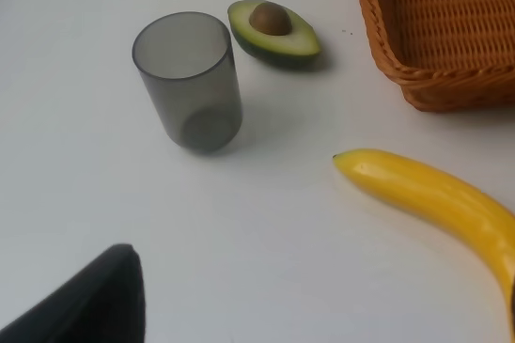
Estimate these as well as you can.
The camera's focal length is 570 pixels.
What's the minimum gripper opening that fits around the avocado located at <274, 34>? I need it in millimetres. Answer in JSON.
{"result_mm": 51}
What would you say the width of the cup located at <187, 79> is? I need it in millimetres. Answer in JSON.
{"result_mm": 64}
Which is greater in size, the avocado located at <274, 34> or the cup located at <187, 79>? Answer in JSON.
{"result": "cup"}
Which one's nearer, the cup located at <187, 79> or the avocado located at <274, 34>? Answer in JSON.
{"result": "cup"}
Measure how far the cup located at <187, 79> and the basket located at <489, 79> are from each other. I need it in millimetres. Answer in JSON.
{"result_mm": 213}
